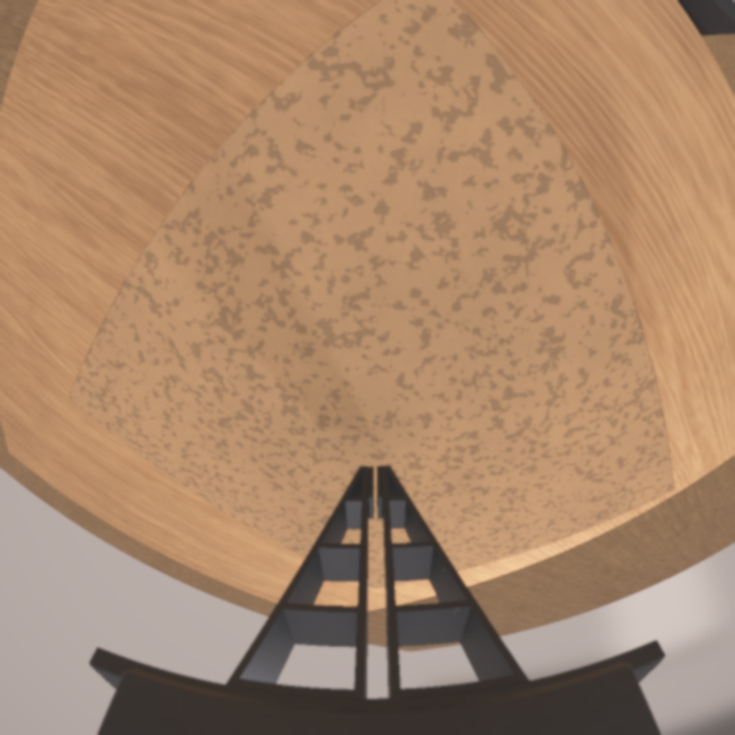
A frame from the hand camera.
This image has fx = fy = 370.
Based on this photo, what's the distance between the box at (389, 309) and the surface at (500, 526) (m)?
Best guess: 0.141 m.
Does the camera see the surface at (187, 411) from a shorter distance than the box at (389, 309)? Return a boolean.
false
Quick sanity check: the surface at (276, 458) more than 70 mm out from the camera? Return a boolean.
true
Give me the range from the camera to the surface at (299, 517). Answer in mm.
Looks like 190 mm.
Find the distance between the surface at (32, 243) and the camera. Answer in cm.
19.8 cm.
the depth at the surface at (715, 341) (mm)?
I'd estimate 194 mm.
